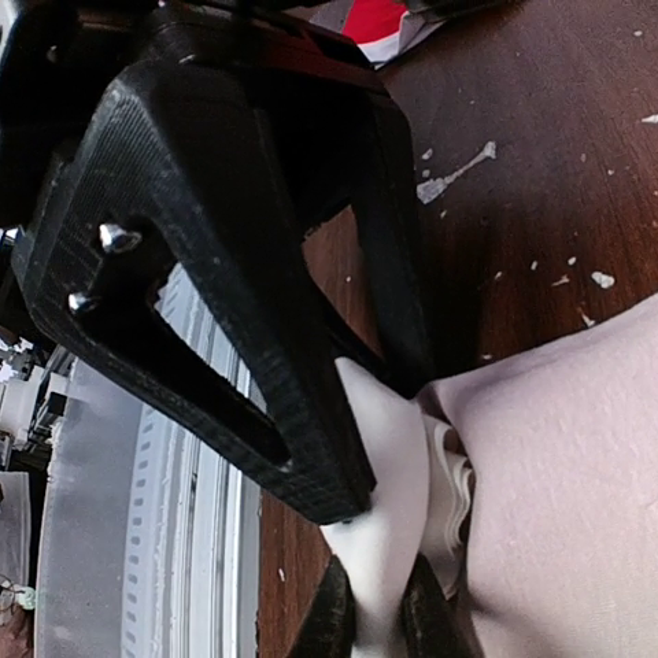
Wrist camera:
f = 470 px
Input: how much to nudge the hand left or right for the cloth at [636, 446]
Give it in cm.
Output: 4.1 centimeters to the right
